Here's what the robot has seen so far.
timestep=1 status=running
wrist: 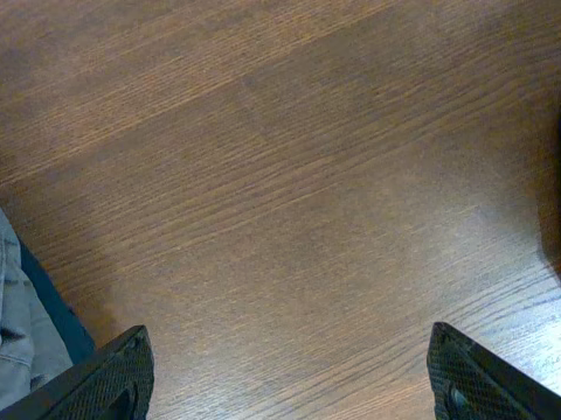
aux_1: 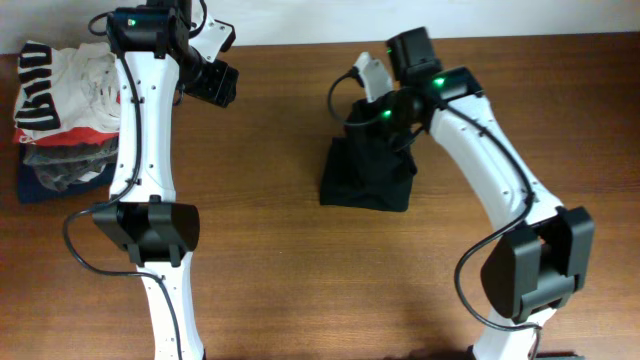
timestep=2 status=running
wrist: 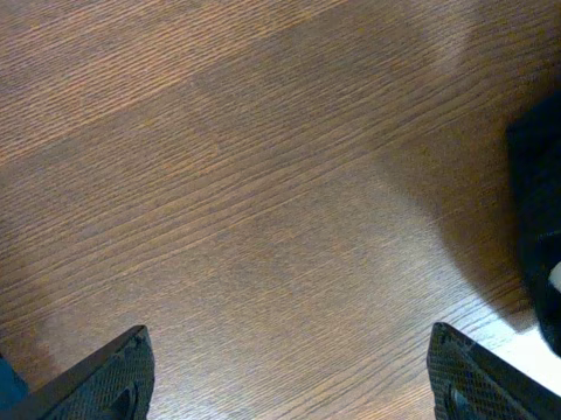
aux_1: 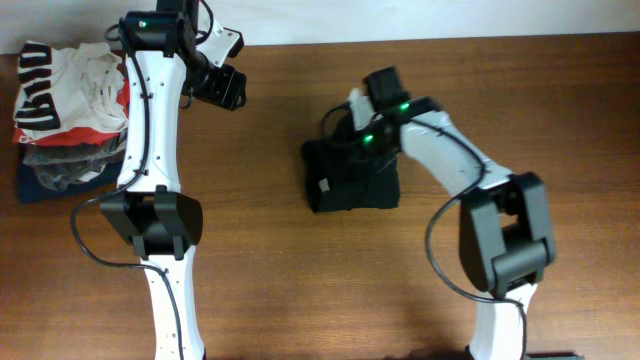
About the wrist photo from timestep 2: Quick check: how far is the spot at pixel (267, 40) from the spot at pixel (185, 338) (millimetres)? 216 millimetres
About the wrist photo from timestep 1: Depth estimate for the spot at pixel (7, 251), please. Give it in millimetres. 274 millimetres
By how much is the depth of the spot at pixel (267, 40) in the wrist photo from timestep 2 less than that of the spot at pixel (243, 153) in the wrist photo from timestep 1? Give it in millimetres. 41 millimetres
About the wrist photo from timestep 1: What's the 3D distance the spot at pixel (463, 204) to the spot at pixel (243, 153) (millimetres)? 176 millimetres
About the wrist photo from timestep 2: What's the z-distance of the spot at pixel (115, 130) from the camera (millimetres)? 255 millimetres
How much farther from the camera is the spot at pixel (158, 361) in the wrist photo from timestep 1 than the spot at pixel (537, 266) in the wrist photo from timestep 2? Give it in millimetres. 47 millimetres
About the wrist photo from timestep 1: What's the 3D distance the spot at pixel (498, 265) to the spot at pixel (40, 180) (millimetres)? 369 millimetres
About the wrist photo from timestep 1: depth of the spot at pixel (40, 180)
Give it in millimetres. 303 millimetres
